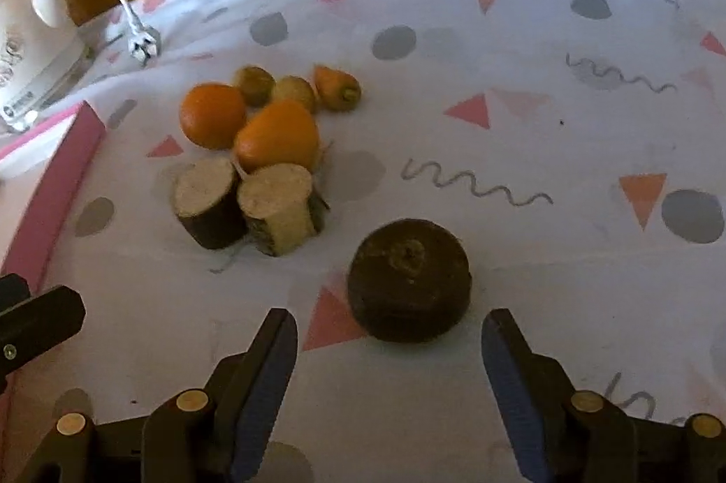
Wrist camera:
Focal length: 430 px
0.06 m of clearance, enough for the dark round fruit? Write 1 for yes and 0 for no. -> 1
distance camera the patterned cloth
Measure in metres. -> 0.203 m.
